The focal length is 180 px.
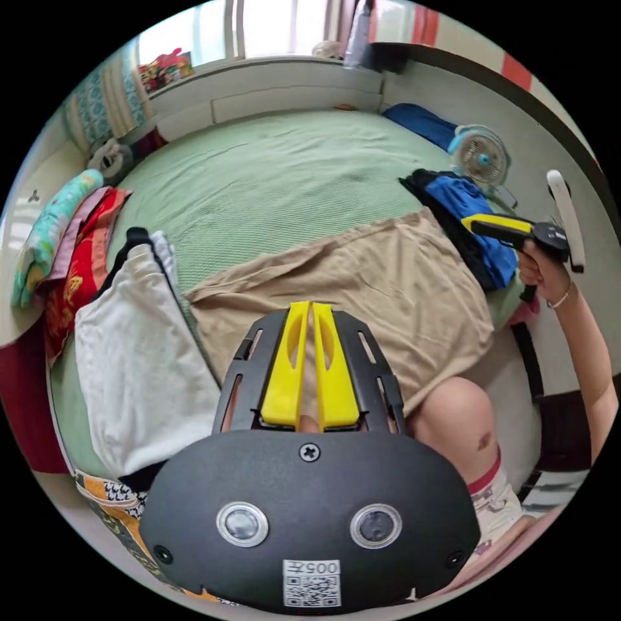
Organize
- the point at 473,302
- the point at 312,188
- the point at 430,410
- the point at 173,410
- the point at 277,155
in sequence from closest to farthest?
the point at 173,410 → the point at 430,410 → the point at 473,302 → the point at 312,188 → the point at 277,155

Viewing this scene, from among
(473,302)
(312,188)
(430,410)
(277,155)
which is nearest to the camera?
(430,410)

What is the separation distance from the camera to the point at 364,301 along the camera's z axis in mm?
299

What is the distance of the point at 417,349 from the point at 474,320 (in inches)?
6.78

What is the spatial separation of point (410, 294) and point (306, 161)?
0.489 m

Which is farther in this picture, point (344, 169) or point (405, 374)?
point (344, 169)

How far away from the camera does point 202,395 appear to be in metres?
0.204

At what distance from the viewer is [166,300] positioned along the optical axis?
0.201 metres

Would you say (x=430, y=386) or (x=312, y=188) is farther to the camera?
(x=312, y=188)

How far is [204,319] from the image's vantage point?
26.1cm

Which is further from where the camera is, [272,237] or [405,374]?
[272,237]

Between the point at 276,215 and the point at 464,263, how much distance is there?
17.41 inches

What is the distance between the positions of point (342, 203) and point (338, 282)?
215mm

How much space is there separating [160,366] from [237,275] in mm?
187

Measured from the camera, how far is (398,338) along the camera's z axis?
267 mm

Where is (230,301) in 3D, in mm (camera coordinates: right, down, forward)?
(-128, -15, 274)

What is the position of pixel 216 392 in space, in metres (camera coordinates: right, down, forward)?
(-0.128, 0.110, 0.213)

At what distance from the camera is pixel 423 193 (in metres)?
0.361

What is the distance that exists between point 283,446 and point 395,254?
0.360 metres

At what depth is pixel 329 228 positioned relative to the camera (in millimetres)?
350

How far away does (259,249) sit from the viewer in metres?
0.322

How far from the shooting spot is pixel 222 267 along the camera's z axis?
30.6 centimetres

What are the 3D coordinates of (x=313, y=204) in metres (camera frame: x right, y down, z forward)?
(0.006, -0.239, 0.371)
